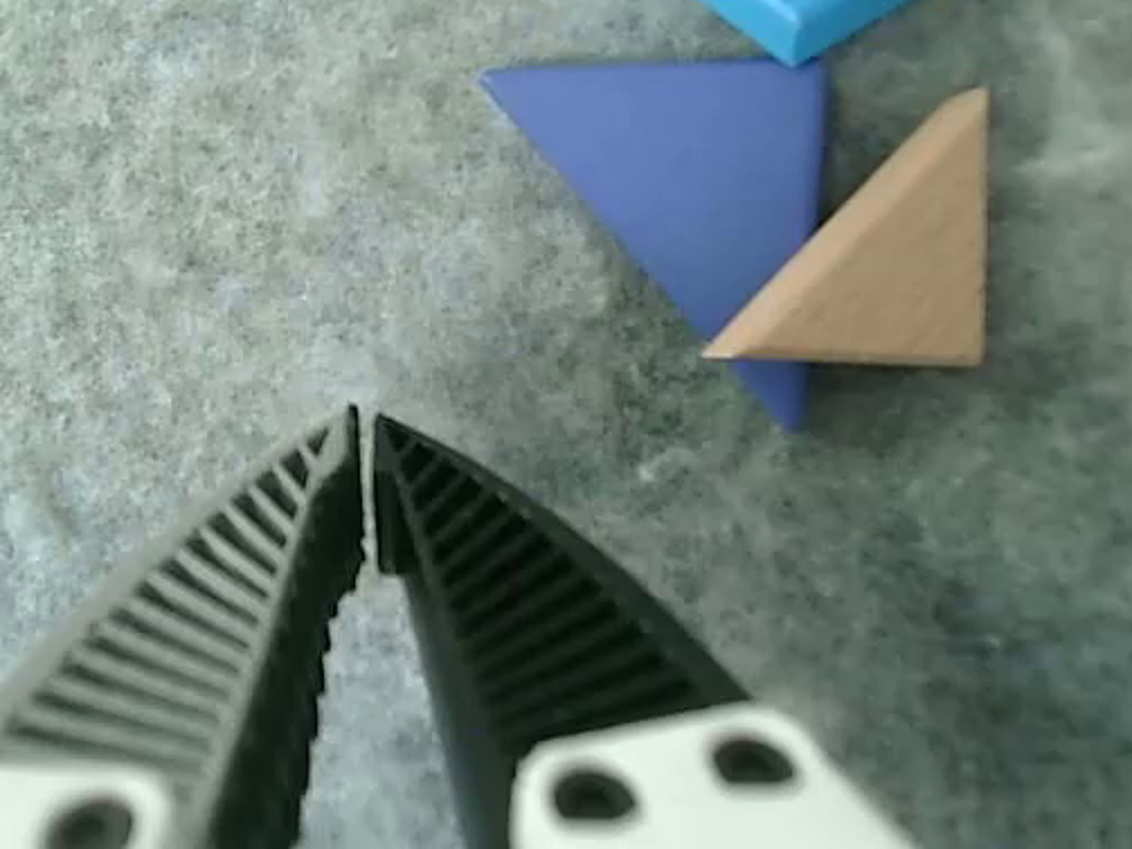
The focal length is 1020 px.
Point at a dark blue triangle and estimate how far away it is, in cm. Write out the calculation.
Pixel: (687, 174)
Opposite edges: (592, 210), (762, 60)
Apparent size = sqrt((762 - 592)^2 + (210 - 60)^2) = 227 px
True size ≈ 2.7 cm
Distance = focal length * true size / apparent size = 1020 * 2.7 / 227 = 12.1 cm
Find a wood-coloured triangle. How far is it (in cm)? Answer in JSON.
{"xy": [890, 251], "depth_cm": 11.5}
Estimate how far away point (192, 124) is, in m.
0.150
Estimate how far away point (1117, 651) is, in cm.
11.7
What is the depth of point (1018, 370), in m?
0.122
